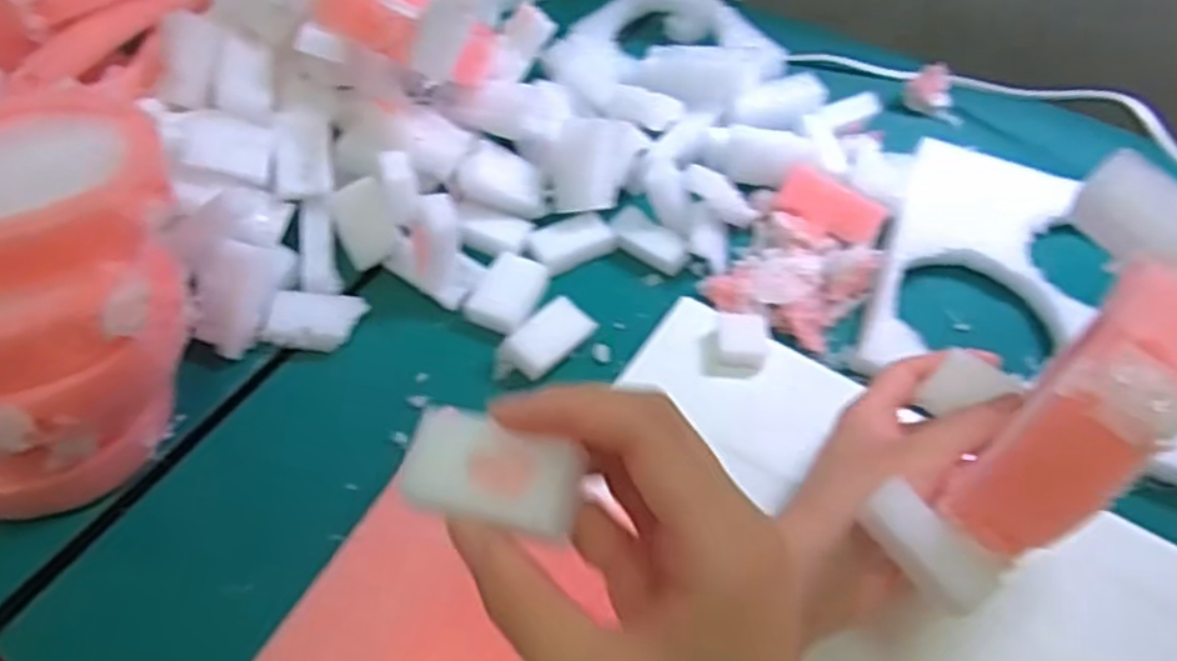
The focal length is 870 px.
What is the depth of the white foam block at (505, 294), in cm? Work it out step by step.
Edges: (531, 259), (484, 328)
True size: about 4.4 cm
Apparent size = sqrt((531 - 484)^2 + (328 - 259)^2) = 83 px
Distance from the camera = focal length * true size / apparent size = 870 * 4.4 / 83 = 46.1 cm
